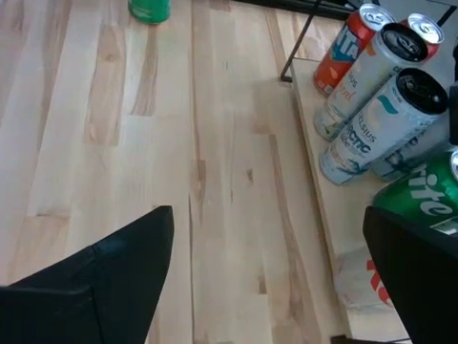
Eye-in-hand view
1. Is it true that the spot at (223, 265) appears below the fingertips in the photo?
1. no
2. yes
2.
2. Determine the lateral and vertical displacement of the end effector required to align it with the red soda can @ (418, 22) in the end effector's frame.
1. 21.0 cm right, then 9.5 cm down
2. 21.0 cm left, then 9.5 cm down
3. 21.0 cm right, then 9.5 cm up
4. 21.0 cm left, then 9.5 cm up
3.
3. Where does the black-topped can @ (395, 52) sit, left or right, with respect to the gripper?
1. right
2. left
1.
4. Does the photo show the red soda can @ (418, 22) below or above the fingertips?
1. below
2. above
2.
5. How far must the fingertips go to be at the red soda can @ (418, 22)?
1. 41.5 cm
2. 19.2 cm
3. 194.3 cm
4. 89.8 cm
1.
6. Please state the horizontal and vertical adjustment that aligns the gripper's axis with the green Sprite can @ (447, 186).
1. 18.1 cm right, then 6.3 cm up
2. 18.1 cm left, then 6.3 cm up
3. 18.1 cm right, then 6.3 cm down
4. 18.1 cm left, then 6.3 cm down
3.
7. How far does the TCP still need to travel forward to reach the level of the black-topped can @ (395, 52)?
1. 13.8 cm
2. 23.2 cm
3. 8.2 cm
2.
